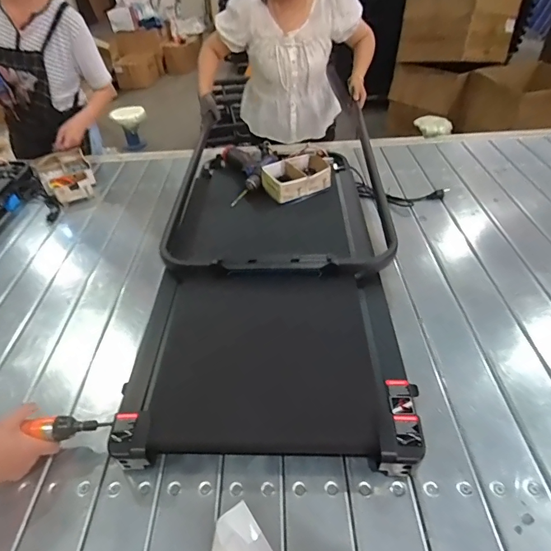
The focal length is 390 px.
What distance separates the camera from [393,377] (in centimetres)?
68.7

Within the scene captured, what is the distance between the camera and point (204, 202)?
1.128m

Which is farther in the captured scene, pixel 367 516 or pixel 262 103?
pixel 262 103

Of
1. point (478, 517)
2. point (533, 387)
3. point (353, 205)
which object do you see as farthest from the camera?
point (353, 205)

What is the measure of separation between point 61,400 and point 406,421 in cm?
64.9

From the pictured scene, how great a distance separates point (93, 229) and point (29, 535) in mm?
923

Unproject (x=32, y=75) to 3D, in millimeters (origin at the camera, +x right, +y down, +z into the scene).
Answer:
(-884, -725, 1432)

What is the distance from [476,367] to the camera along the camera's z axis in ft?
2.549

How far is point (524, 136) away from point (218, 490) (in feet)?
5.727

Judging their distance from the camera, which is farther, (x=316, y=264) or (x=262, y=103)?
(x=262, y=103)

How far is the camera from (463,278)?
98.1 centimetres

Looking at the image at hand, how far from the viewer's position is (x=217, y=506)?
23.14 inches

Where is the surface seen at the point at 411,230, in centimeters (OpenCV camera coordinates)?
(40.3, -13.1, 120.5)

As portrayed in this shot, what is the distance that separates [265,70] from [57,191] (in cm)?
87.9

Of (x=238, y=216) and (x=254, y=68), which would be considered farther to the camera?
(x=254, y=68)

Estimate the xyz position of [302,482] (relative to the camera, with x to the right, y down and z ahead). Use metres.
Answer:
(0.042, 0.330, 0.611)

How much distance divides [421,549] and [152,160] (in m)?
1.600

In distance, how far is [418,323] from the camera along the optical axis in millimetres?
882

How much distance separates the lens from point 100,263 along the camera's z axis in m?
1.091

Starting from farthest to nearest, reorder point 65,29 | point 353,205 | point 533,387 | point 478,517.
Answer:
1. point 65,29
2. point 353,205
3. point 533,387
4. point 478,517

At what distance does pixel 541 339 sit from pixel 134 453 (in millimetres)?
809

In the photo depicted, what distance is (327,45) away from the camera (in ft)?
4.964

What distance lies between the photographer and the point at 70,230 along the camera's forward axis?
1.260 metres
